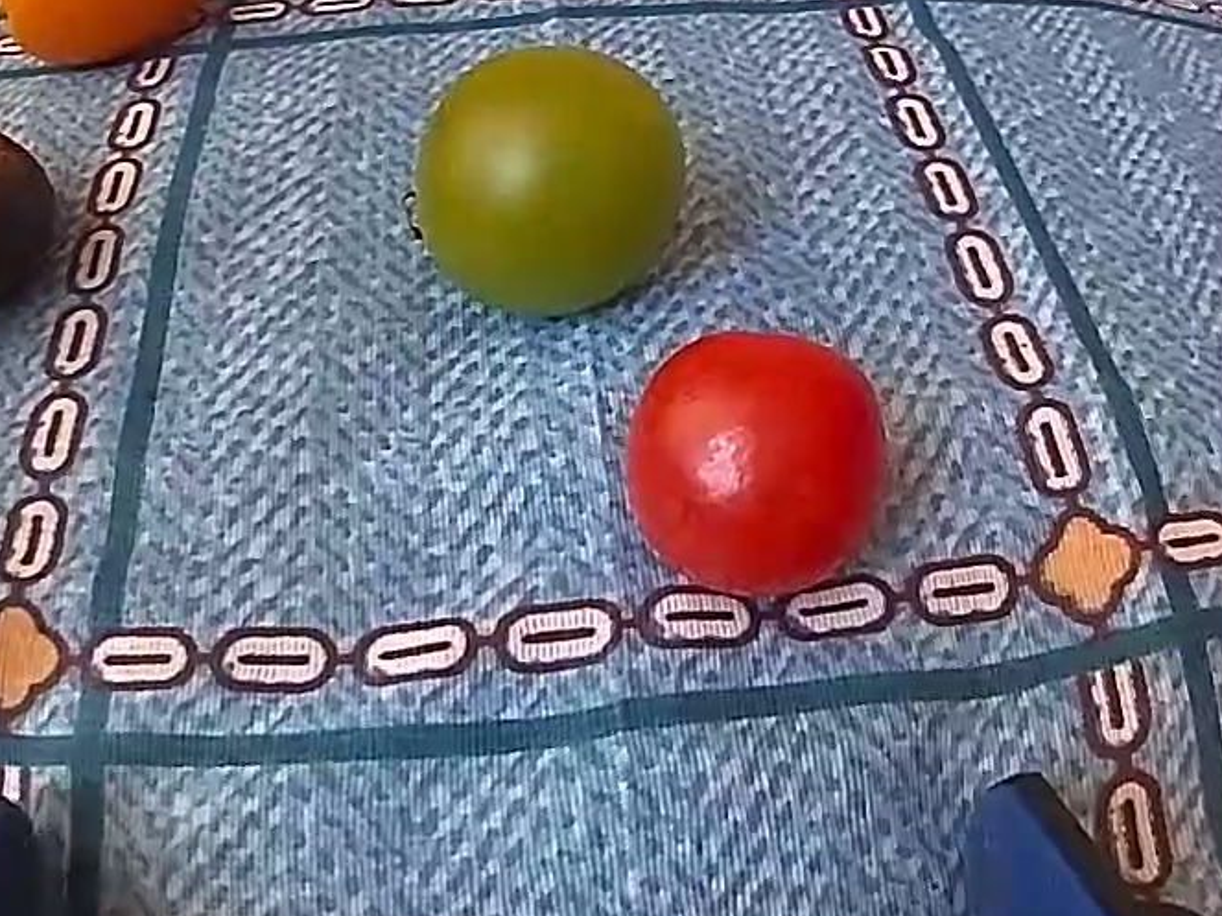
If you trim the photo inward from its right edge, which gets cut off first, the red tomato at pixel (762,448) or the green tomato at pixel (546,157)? the red tomato
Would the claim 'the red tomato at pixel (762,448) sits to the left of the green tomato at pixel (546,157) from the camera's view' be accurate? no
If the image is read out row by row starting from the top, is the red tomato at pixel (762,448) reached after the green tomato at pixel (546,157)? yes
